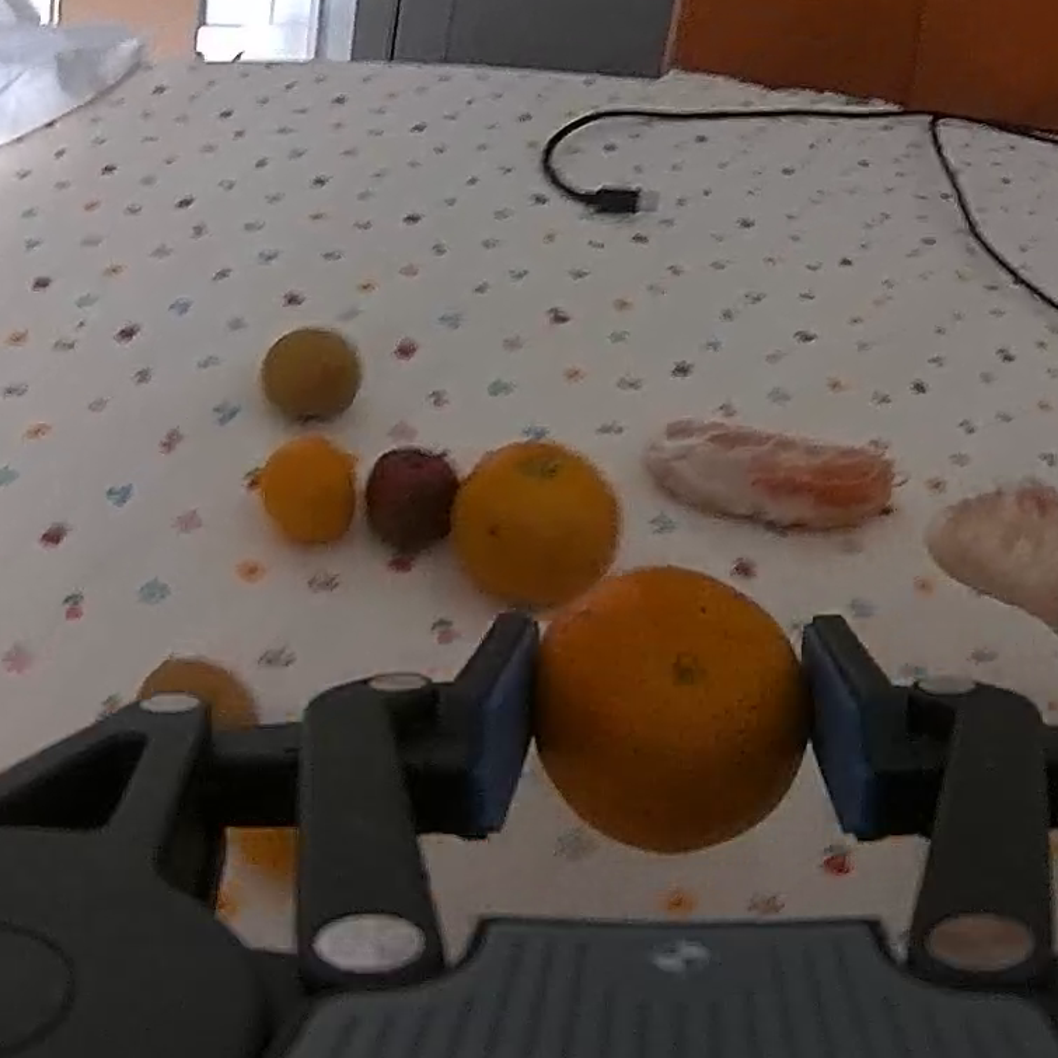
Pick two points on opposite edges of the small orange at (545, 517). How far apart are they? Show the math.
True span ≈ 4.0 cm
Edge pixels: (460, 561), (609, 486)
Span in the image = √((609 − 460)² + (561 − 486)²) = 167 px
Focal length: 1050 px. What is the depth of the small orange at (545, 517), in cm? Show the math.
Distance from the camera = focal length × true span ÷ span in the image = 1050 × 4.0 ÷ 167 = 25.1 cm
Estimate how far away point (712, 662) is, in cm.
13.0
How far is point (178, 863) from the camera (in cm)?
7.1
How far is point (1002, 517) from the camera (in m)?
0.204
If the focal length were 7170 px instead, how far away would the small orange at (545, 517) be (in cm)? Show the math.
Distance from the camera = focal length × true span ÷ span in the image = 7170 × 4.0 ÷ 167 = 171.7 cm
